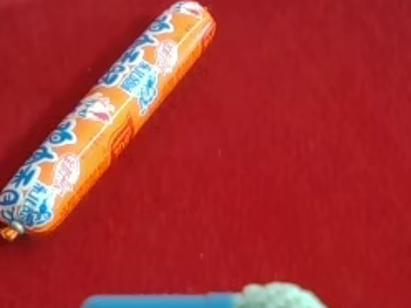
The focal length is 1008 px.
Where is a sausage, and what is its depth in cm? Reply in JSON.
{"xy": [110, 119], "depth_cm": 45.4}
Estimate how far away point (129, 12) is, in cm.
51.9
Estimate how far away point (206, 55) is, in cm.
53.1
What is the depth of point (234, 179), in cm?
50.4
